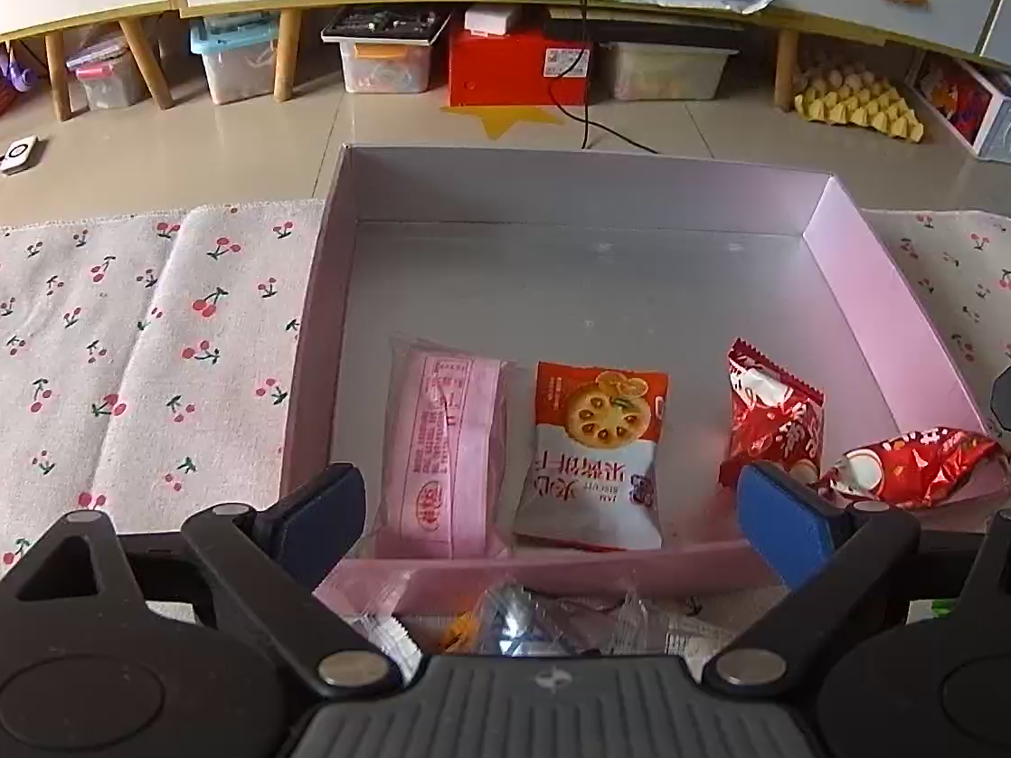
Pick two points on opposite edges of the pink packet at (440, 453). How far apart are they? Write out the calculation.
Real size: about 3.7 cm
Edges: (386, 449), (504, 458)
Apparent size = sqrt((504 - 386)^2 + (458 - 449)^2) = 118 px
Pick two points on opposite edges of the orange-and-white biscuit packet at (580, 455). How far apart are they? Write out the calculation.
Real size: about 4.3 cm
Edges: (532, 452), (656, 462)
Apparent size = sqrt((656 - 532)^2 + (462 - 452)^2) = 124 px
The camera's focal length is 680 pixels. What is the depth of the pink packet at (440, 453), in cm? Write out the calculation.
Depth = focal length * real size / apparent size = 680 * 3.7 / 118 = 21.3 cm
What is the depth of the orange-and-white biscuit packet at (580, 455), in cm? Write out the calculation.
Depth = focal length * real size / apparent size = 680 * 4.3 / 124 = 23.6 cm
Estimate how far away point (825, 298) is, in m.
0.325
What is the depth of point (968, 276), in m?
0.359
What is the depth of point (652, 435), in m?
0.238
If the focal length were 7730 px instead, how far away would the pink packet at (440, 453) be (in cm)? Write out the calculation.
Depth = focal length * real size / apparent size = 7730 * 3.7 / 118 = 242.4 cm
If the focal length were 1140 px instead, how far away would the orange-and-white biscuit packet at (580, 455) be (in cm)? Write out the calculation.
Depth = focal length * real size / apparent size = 1140 * 4.3 / 124 = 39.5 cm
